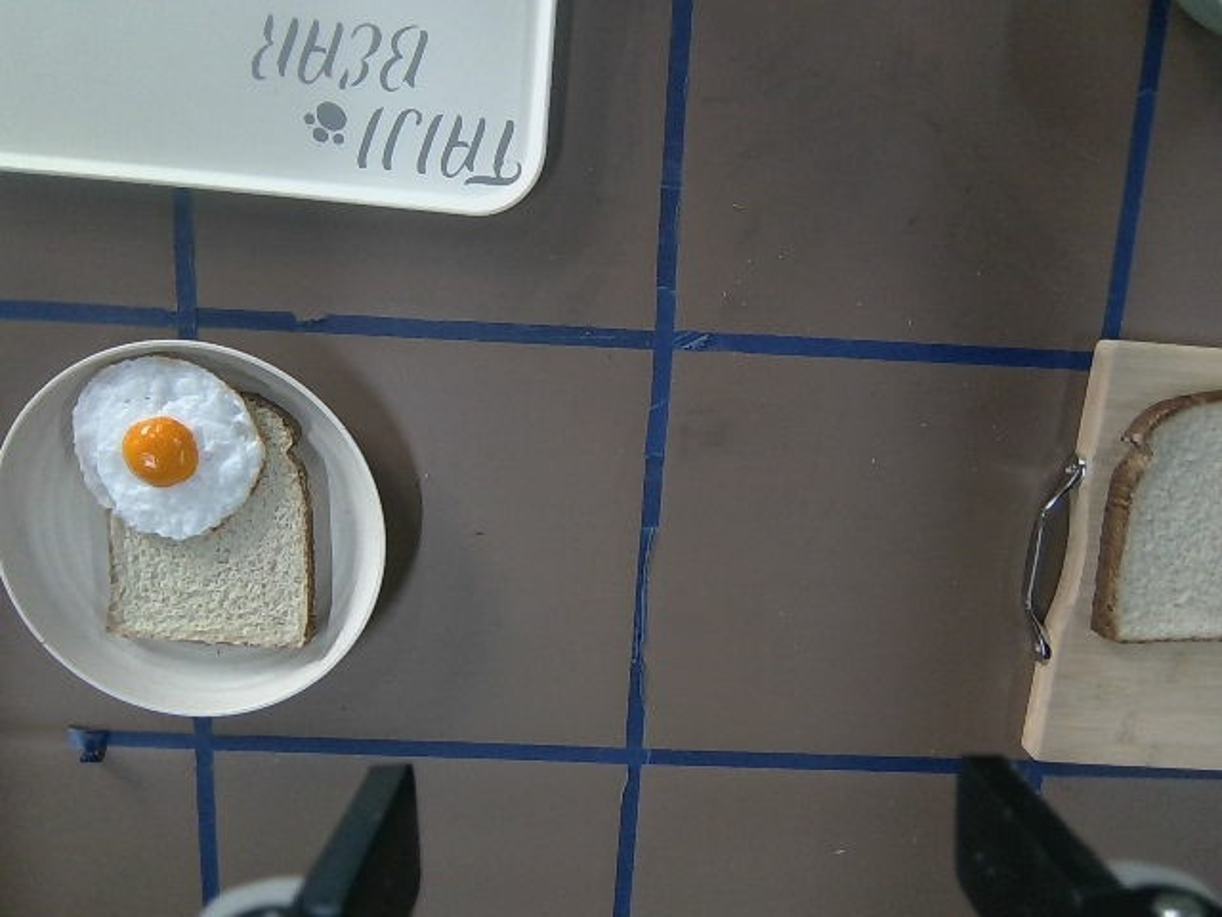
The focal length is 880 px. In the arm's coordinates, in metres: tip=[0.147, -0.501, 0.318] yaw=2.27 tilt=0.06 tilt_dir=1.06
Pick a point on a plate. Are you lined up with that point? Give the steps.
Plate: pixel (52, 533)
Spot straight below the gripper: (626, 479)
Offset right in the picture ≈ -0.302 m
Offset up in the picture ≈ -0.022 m
Picture right, in the arm's axes = (cos(yaw), sin(yaw)) = (cos(2.27), sin(2.27)) = (-0.644, 0.765)
Picture up, in the arm's axes = (-sin(yaw), cos(yaw)) = (-0.765, -0.644)
Move = offset right · picture right + offset up · picture up = -0.302 · (-0.644, 0.765) + (-0.022) · (-0.765, -0.644) = (0.211, -0.217) m
Goal = tip + move = (0.147, -0.501) + (0.211, -0.217) = (0.358, -0.718) m
Length of the move = √(0.211² + (-0.217)²) = 0.303 m
Lined up (within 0.02 m)? 0.303 ≥ 0.02, so no
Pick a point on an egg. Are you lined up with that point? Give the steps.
Egg: pixel (167, 444)
Spot straight below the gripper: (626, 479)
Offset right in the picture ≈ -0.225 m
Offset up in the picture ≈ 0.028 m
Picture right, in the arm's axes = (cos(yaw), sin(yaw)) = (cos(2.27), sin(2.27)) = (-0.644, 0.765)
Picture up, in the arm's axes = (-sin(yaw), cos(yaw)) = (-0.765, -0.644)
Move = offset right · picture right + offset up · picture up = -0.225 · (-0.644, 0.765) + 0.028 · (-0.765, -0.644) = (0.123, -0.190) m
Goal = tip + move = (0.147, -0.501) + (0.123, -0.190) = (0.270, -0.691) m
Length of the move = √(0.123² + (-0.190)²) = 0.226 m
Lined up (within 0.02 m)? 0.226 ≥ 0.02, so no
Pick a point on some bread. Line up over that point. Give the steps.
Bread: pixel (1159, 543)
Spot straight below the gripper: (626, 479)
Offset right in the picture ≈ 0.282 m
Offset up in the picture ≈ -0.036 m
Picture right, in the arm's axes = (cos(yaw), sin(yaw)) = (cos(2.27), sin(2.27)) = (-0.644, 0.765)
Picture up, in the arm's axes = (-sin(yaw), cos(yaw)) = (-0.765, -0.644)
Move = offset right · picture right + offset up · picture up = 0.282 · (-0.644, 0.765) + (-0.036) · (-0.765, -0.644) = (-0.154, 0.239) m
Goal = tip + move = (0.147, -0.501) + (-0.154, 0.239) = (-0.007, -0.262) m
Length of the move = √((-0.154)² + 0.239²) = 0.284 m
Lined up already (within 0.02 m)? 0.284 ≥ 0.02, so no
